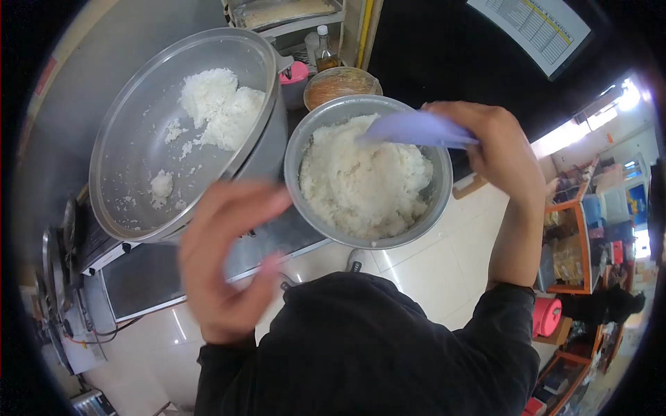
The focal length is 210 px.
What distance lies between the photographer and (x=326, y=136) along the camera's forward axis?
463mm

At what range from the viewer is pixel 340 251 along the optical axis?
5.435ft

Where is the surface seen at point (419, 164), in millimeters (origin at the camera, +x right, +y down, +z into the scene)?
(182, -106, 454)

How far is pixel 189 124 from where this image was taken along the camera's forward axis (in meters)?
0.467

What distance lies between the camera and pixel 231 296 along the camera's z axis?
0.123 m

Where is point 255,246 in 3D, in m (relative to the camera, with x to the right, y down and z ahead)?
(-0.253, 0.106, 0.605)

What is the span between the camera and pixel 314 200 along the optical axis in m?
0.462

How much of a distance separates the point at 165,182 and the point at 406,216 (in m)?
0.599

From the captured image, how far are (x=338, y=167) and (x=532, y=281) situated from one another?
40.7 centimetres

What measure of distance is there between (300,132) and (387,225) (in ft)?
0.917

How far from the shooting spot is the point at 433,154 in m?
0.462

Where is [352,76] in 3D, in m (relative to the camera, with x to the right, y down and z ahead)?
(0.043, -0.426, 0.579)

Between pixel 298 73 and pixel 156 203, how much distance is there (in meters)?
0.560

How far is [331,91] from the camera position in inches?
22.33

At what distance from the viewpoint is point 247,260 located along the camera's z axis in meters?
0.606

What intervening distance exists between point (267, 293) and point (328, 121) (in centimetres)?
47.0

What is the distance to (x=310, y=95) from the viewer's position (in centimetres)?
57.1
